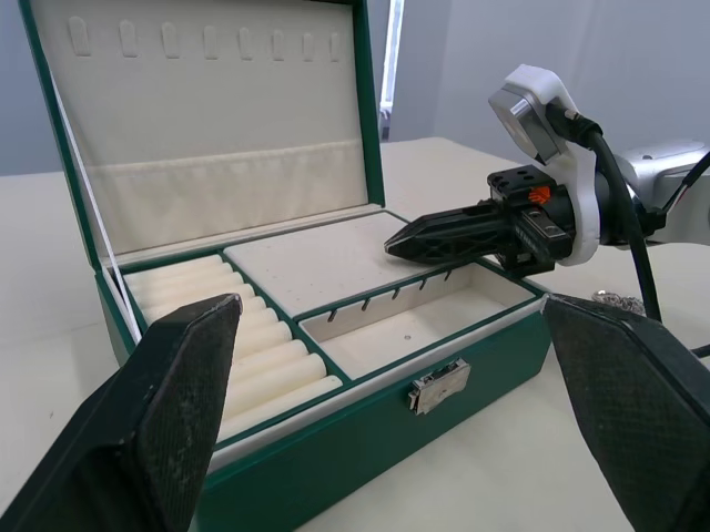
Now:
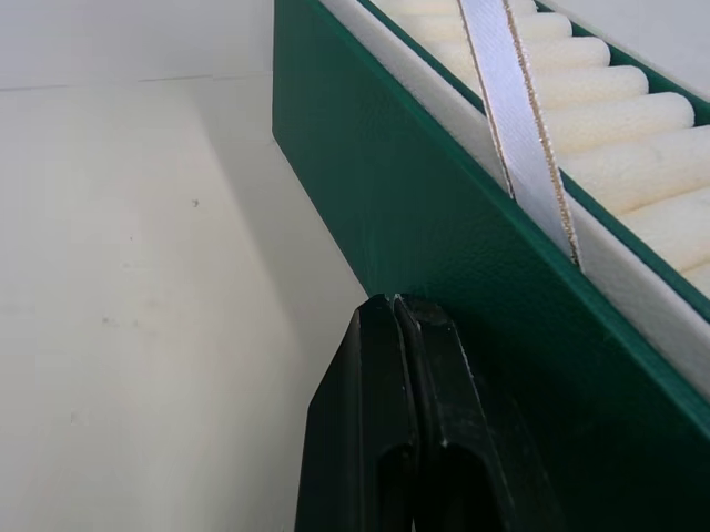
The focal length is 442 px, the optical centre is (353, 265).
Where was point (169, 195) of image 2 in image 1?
[52, 413]
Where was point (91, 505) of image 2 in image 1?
out of view
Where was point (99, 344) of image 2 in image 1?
out of view
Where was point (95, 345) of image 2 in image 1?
out of view
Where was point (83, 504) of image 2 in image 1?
out of view
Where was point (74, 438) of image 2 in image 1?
out of view
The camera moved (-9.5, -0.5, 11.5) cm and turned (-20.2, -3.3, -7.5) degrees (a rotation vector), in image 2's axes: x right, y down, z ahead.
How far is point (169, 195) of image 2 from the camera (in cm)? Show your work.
Match in image 1: (52, 413)
Lens distortion: small
Corrected for the turn = (52, 413) rotated by (20.2, 3.3, 7.5) degrees = (92, 215)
Parallax in x = 92 - 169 = -77 px
Pixels from centre = 92 - 353 = -261 px
Depth = (focal length * move right - pixels from centre * move ahead) / parallax = (442 * (-9.5) - (-261) * 11.5) / (-77) = (-4199 - (-3001.5)) / (-77) = -1197.5 / (-77) = 15.6 cm
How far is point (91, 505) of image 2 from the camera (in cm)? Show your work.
Match in image 1: out of view, so can't triangulate
Depth by eye: about 8.9 cm
